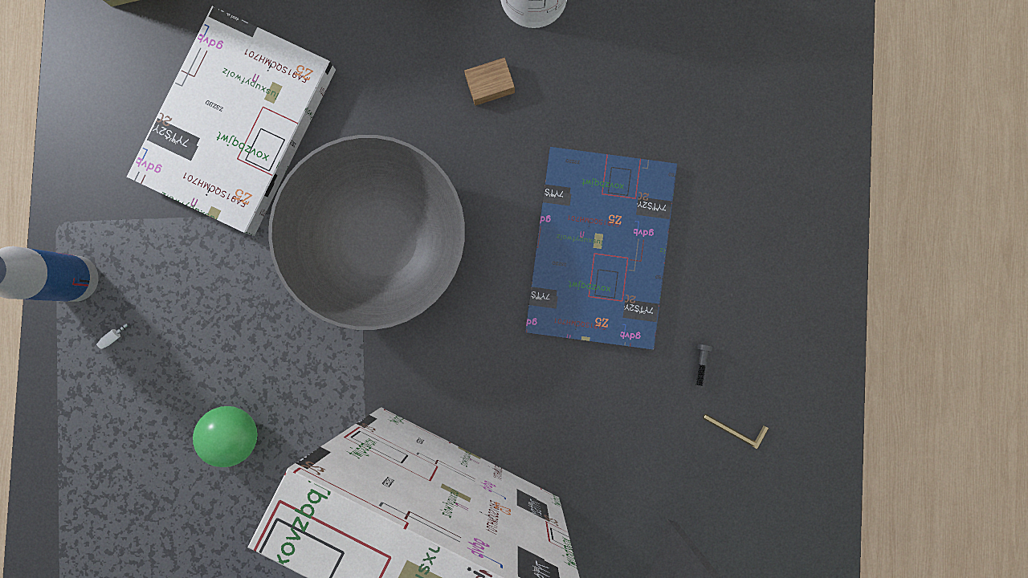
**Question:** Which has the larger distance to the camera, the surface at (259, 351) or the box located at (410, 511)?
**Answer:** The surface at (259, 351).

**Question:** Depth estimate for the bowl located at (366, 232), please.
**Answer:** 29 inches.

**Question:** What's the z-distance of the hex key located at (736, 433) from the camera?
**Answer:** 29 inches.

